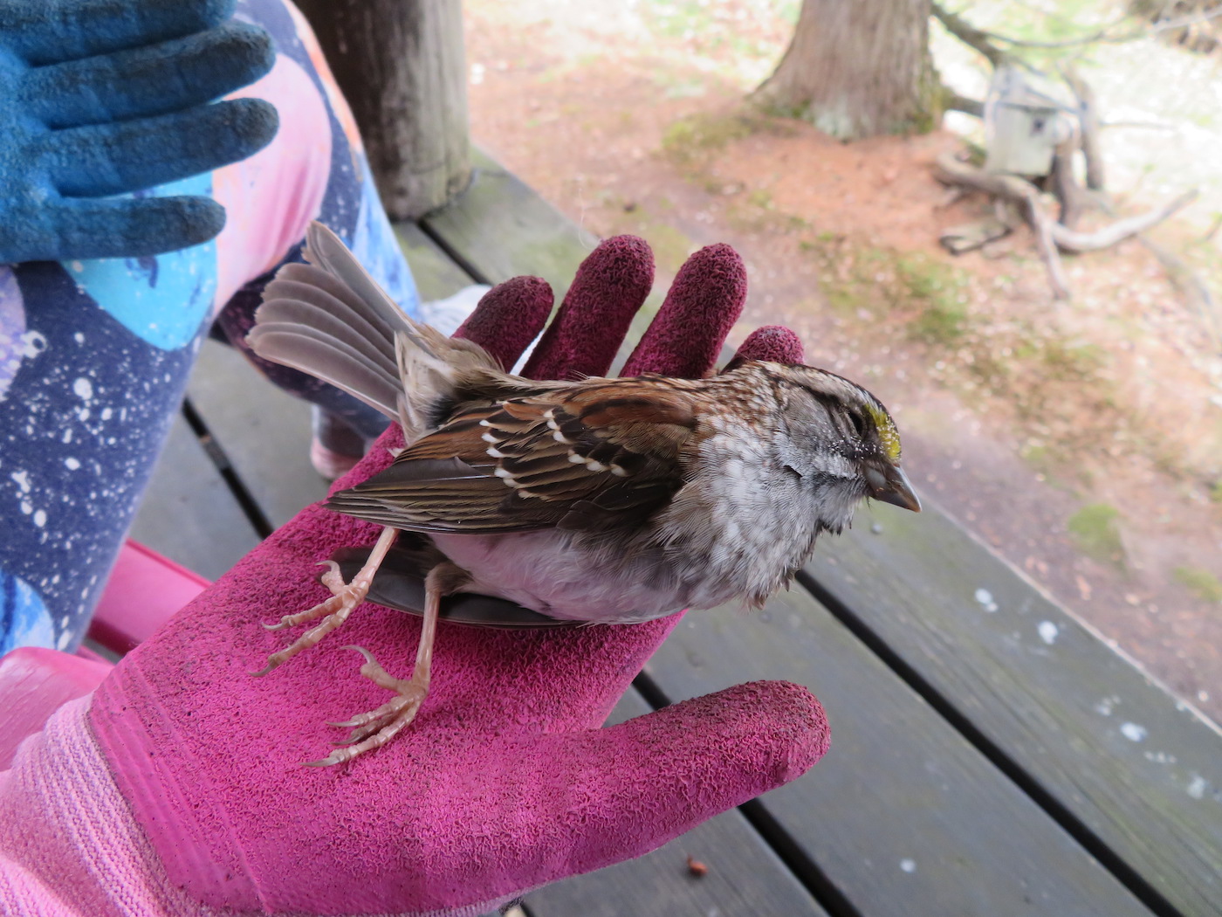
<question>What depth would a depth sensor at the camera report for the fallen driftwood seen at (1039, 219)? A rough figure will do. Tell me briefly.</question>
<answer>The camera is 3.4 m from the fallen driftwood seen at (1039, 219).</answer>
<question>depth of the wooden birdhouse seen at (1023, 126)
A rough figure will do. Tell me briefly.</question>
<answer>Roughly 3.6 m from the viewpoint.</answer>
